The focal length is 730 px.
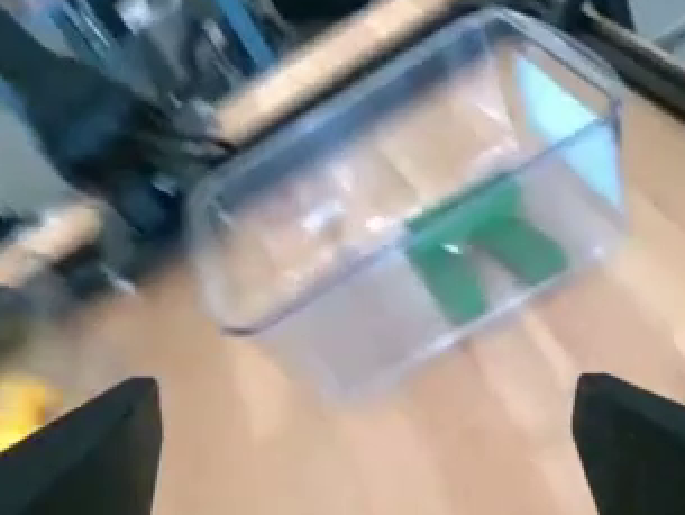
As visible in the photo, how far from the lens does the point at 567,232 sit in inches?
16.50

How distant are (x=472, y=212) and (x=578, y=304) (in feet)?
0.273

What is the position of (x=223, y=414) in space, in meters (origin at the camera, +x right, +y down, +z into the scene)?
(-0.080, 0.105, 0.476)

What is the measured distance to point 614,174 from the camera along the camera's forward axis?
1.269 feet

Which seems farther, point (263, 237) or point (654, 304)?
point (263, 237)

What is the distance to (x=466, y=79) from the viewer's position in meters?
0.550

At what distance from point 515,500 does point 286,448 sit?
0.474 ft

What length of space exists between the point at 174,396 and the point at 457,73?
0.314 meters

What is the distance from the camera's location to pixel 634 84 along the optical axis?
1.664 ft

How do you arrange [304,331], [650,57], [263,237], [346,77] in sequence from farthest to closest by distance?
[346,77]
[263,237]
[650,57]
[304,331]

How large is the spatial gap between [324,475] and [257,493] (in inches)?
1.77

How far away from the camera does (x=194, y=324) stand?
55.3cm

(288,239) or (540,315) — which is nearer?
(540,315)

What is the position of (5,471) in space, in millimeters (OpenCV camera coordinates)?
(-35, 22, 72)

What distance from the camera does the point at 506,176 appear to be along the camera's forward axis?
37.8 centimetres

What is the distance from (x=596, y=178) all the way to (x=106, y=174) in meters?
0.394

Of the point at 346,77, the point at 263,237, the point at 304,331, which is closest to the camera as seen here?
the point at 304,331

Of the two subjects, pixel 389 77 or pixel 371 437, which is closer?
pixel 371 437

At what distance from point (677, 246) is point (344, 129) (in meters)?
0.250

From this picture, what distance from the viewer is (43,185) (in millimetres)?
2442

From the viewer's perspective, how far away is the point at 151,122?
611 mm

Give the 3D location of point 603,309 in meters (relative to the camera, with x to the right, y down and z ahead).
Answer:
(0.142, 0.029, 0.401)

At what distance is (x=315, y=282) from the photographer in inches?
14.71
